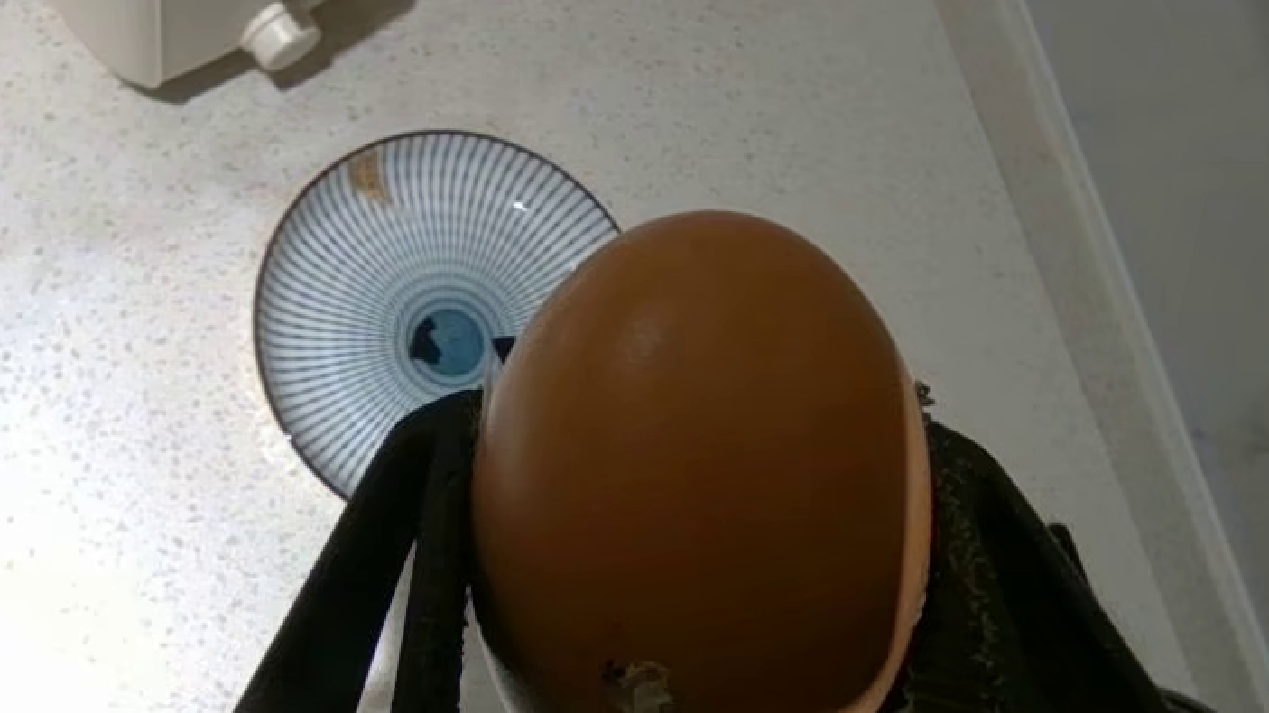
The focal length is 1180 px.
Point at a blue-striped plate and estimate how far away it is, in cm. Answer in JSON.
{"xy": [437, 231], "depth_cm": 49.5}
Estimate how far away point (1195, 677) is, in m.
0.635
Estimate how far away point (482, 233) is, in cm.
50.1
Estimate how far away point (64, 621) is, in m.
0.451
